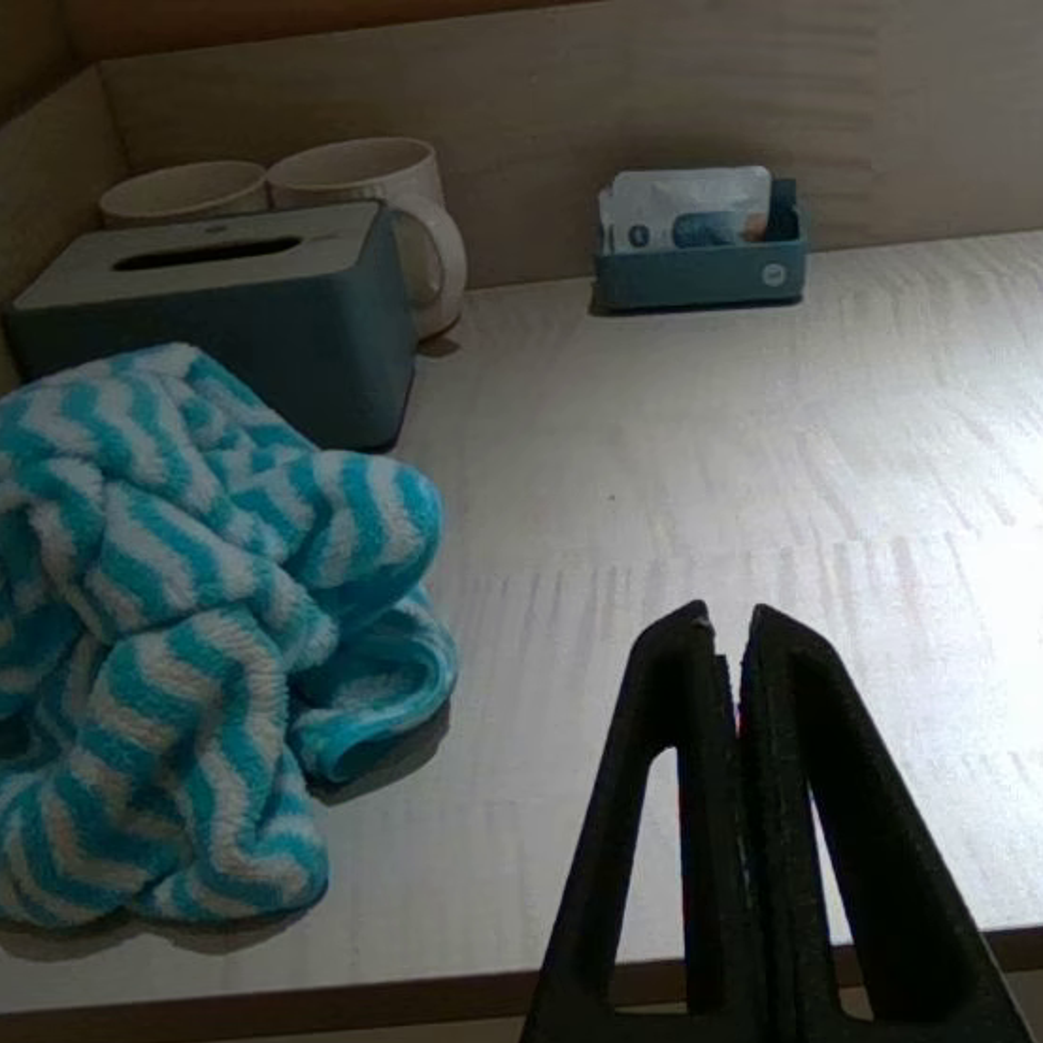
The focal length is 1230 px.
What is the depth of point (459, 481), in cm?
55.3
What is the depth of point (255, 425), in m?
0.40
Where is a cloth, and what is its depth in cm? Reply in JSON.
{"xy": [183, 647], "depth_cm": 34.0}
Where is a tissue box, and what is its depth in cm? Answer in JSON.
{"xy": [276, 285], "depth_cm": 52.0}
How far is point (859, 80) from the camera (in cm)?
67.2
